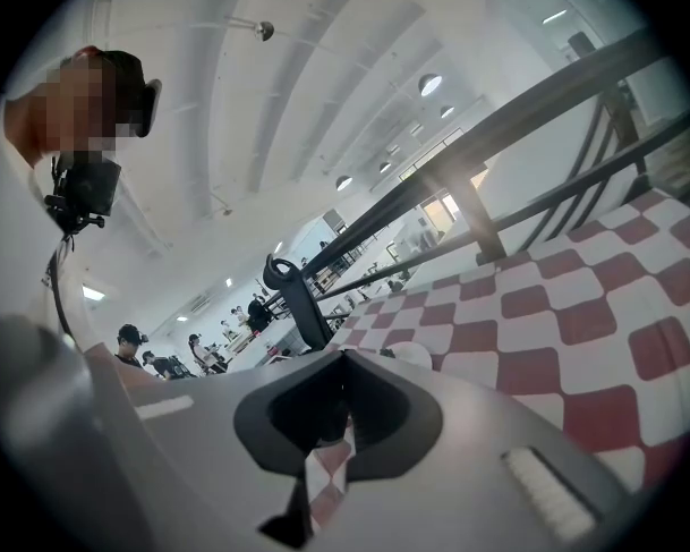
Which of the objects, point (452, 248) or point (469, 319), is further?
point (452, 248)

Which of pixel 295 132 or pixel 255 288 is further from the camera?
pixel 255 288

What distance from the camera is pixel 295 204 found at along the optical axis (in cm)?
497.5

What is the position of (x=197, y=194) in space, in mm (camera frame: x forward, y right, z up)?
(2869, -3281, 1793)

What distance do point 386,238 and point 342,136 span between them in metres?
3.717

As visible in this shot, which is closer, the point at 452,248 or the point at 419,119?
the point at 452,248

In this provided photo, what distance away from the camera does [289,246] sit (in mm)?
5517

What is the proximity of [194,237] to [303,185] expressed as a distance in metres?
3.632

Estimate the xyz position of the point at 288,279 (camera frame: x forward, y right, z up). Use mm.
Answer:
(821, -280, -18)

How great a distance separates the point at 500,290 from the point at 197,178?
177.77 inches

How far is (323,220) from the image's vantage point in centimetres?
608.0

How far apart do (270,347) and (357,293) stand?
4.761 meters

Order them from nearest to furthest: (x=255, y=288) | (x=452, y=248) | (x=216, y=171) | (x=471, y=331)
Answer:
(x=471, y=331)
(x=452, y=248)
(x=216, y=171)
(x=255, y=288)

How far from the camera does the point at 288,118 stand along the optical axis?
109.48 inches

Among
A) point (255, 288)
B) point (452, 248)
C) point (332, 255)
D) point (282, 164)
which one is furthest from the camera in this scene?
point (255, 288)

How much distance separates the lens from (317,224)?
5.977 m

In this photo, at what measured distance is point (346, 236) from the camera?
2.297 ft

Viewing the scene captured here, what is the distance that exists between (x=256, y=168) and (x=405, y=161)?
5.277 metres

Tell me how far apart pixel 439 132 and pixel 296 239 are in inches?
247.33

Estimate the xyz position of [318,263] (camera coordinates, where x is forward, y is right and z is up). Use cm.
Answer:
(86.0, -13.3, 6.3)

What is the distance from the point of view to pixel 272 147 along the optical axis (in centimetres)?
328.1

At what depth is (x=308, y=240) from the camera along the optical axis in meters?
5.761

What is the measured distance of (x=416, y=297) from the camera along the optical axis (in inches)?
19.84
